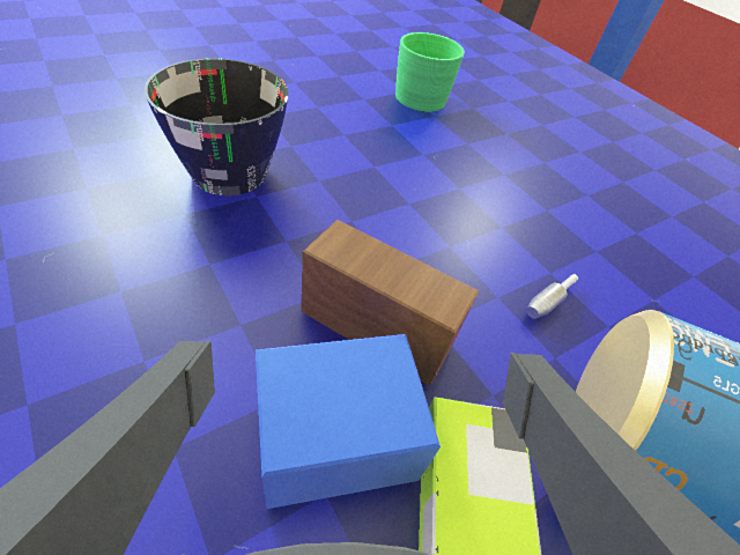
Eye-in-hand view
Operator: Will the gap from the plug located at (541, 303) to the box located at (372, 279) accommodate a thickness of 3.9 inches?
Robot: nope
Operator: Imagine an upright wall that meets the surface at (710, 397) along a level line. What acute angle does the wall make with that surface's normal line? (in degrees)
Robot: 23°
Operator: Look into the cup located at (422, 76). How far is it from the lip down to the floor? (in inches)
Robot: 1.4 inches
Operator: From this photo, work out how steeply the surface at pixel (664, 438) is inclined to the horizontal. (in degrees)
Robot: 53°
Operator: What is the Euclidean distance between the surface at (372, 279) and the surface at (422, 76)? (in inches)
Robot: 8.8 inches
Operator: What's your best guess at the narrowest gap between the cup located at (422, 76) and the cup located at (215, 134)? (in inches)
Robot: 4.8 inches
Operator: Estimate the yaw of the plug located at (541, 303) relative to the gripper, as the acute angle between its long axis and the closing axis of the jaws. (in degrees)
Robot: 42°
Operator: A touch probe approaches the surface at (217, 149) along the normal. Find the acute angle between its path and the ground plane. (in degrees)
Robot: 14°
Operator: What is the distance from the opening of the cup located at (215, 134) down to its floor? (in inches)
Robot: 1.9 inches
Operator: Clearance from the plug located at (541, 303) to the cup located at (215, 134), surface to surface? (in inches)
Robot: 6.3 inches
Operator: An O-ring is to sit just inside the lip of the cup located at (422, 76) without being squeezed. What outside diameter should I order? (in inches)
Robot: 1.8 inches
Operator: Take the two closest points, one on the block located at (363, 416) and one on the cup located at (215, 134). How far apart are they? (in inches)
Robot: 4.6 inches
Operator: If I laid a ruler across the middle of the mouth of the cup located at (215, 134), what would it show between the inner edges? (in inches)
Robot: 2.7 inches
